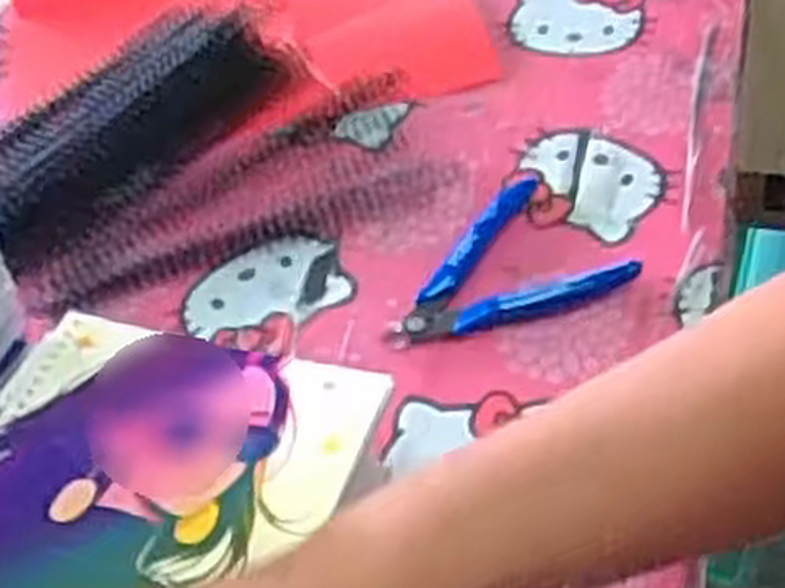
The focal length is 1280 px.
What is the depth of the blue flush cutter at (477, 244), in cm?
61.4
